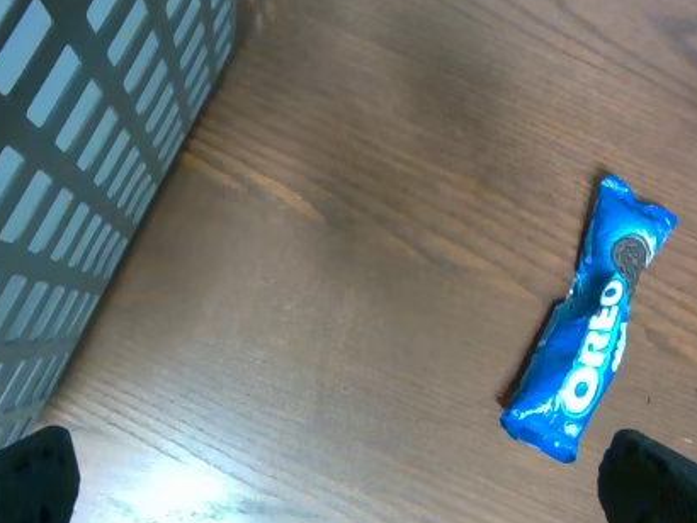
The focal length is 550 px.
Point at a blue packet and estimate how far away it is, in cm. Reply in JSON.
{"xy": [582, 345], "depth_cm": 34.3}
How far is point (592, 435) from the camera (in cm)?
37.8
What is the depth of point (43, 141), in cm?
19.1
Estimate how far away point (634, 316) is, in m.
0.39
